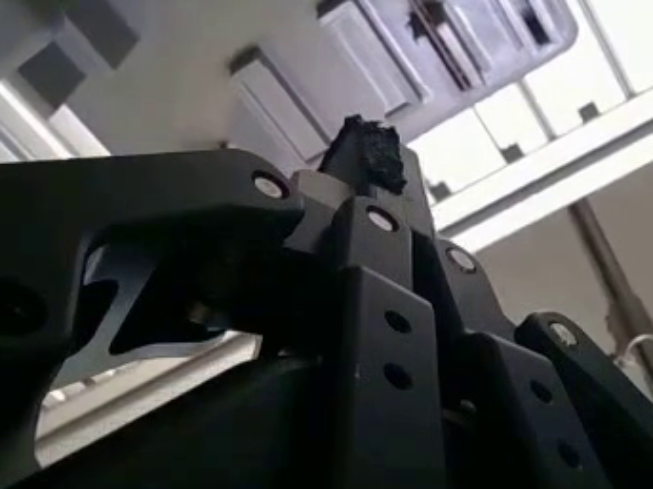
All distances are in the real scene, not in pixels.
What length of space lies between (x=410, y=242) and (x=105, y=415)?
0.392m

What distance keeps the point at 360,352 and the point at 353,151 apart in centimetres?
7.0

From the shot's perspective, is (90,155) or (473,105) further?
(90,155)

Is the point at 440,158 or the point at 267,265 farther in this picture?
the point at 440,158

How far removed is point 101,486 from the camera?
2.57 inches

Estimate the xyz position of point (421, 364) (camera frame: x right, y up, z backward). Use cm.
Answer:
(1.1, -1.4, -8.8)

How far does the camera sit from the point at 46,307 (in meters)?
0.075

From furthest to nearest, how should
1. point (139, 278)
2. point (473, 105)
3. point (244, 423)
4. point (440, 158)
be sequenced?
point (440, 158) → point (473, 105) → point (139, 278) → point (244, 423)

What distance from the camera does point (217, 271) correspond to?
0.109 m

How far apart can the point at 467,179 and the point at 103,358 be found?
284 millimetres

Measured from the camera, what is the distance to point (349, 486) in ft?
0.223

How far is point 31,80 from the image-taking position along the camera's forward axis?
29.9 cm

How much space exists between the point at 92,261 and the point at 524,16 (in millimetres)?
249

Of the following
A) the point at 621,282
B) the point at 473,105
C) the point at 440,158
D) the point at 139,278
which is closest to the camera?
the point at 139,278

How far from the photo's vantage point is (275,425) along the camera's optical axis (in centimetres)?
7.9

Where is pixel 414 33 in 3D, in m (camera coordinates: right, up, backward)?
(0.037, 0.089, -0.312)

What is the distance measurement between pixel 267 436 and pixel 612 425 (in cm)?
4.8

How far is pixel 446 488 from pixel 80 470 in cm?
3.3

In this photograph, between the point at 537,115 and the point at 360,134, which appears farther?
the point at 537,115

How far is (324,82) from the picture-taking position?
0.328 meters

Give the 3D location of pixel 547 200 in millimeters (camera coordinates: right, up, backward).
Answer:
(109, 22, -367)

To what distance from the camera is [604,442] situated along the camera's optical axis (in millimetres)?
98

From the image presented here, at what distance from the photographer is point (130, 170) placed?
0.326ft
